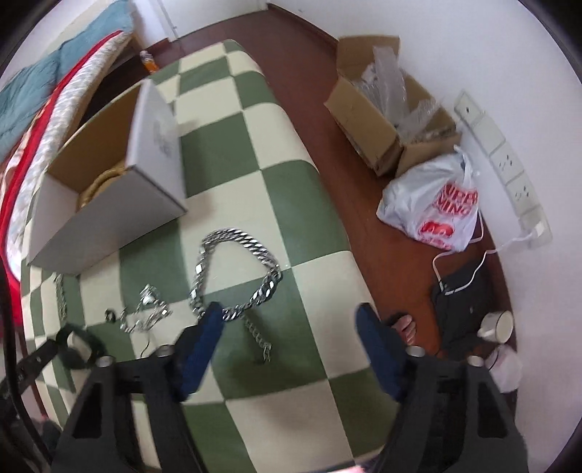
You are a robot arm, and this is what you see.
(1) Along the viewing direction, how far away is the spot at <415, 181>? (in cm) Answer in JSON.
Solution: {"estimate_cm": 49.0}
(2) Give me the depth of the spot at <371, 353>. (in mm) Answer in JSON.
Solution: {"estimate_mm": 85}
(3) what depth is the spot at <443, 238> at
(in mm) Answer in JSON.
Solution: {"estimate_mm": 490}
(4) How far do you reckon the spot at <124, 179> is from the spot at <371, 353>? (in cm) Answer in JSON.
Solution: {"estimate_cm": 16.1}
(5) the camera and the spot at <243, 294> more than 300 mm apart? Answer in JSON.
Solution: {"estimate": false}
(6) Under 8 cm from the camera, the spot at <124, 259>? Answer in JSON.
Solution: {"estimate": false}
